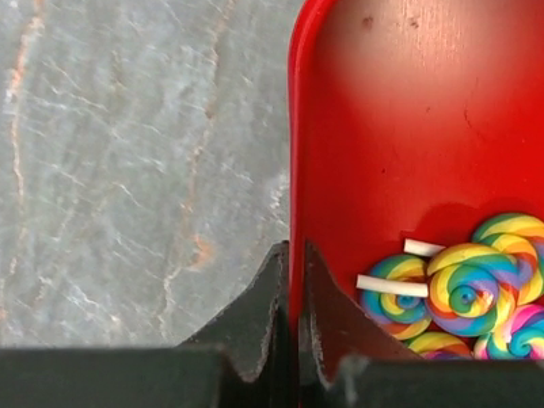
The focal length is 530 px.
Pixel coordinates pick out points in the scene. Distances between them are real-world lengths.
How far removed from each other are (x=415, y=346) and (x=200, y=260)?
0.137m

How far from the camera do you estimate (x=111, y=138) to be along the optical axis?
0.281 m

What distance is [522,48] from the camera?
133 millimetres

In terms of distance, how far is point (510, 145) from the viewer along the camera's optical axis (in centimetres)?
14.2

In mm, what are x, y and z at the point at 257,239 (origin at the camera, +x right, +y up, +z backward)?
(-7, -16, -252)

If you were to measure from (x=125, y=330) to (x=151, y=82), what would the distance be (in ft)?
0.469

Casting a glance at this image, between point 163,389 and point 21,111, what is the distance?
1.031 feet

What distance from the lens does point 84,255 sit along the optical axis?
312 millimetres

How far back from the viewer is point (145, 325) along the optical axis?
0.302 m

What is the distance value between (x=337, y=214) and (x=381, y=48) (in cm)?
4.8

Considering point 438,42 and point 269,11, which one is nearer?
point 438,42

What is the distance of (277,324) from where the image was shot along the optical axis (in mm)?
92

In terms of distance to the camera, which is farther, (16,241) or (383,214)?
(16,241)

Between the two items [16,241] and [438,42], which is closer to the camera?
[438,42]

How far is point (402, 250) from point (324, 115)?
0.046 m

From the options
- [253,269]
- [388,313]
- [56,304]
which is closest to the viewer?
[388,313]

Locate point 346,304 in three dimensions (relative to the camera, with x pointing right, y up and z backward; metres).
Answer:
(0.014, -0.018, -0.098)

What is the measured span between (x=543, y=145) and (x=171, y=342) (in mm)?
221

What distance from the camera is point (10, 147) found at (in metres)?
0.321

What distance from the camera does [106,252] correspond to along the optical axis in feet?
0.995

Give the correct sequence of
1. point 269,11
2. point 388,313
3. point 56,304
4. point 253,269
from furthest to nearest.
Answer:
point 56,304, point 253,269, point 269,11, point 388,313

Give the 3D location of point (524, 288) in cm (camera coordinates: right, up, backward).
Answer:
(7.1, -2.4, -14.6)

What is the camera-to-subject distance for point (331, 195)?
152 mm
